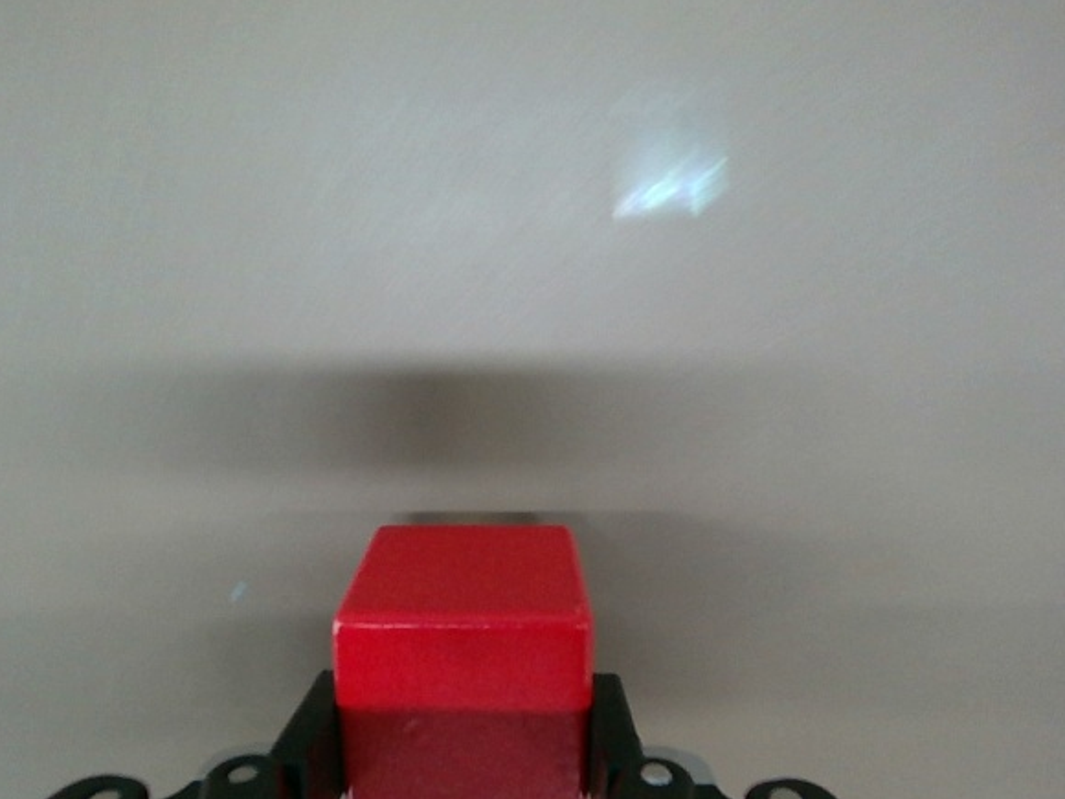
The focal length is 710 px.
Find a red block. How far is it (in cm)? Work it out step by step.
Position in the image: (461, 629)
Edges: (335, 677), (592, 677)
Span in the image = 592 − 335 = 257 px
Actual span ≈ 4.9 cm
Depth = focal length × actual span / span in the image = 710 × 4.9 / 257 = 13.5 cm
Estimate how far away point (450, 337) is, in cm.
18.8
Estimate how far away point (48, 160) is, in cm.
17.6
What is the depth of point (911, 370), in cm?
19.4
